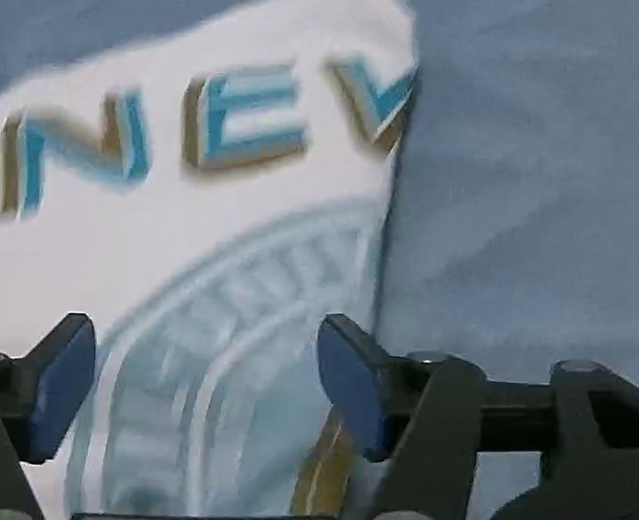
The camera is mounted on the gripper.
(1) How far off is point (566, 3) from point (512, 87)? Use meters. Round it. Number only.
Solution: 0.11
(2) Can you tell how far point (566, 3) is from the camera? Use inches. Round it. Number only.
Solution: 15
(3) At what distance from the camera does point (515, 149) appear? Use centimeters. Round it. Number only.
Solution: 29
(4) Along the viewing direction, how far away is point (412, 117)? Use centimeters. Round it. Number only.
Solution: 32
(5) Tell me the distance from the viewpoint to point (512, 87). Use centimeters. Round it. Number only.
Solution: 33
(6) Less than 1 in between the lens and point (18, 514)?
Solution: no
